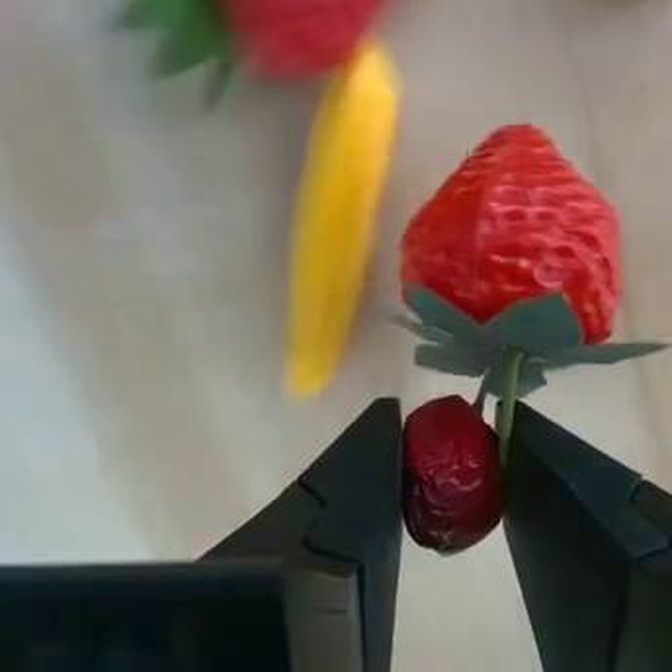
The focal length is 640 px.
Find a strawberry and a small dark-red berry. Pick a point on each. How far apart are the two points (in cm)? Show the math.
Strawberry: at (508, 233), depth ≈ 8.3 cm
Small dark-red berry: at (450, 475), depth ≈ 8.9 cm
Gap in the image plane ≈ 3.4 cm
Depth gap = 8.9 - 8.3 = 0.6 cm
Straight-line distance = √(gap in the image plane² + depth gap²) = √(3.4² + 0.6²) = 3.5 cm
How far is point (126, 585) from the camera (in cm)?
3.4
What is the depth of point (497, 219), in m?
0.08
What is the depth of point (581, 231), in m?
0.09
